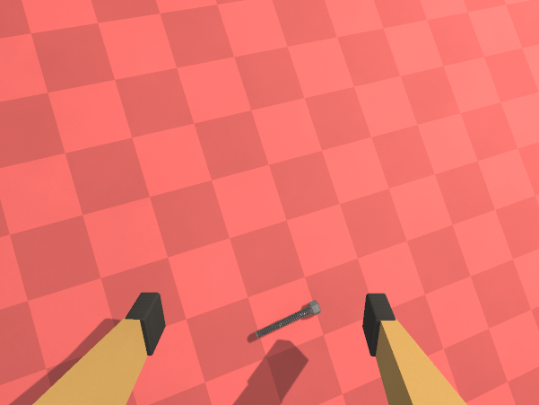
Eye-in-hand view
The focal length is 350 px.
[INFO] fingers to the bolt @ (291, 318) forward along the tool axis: 16 mm.
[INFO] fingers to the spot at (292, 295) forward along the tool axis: 26 mm.
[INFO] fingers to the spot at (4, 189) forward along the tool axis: 30 mm.
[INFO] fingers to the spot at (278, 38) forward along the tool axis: 98 mm.
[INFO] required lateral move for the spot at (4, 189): Left.
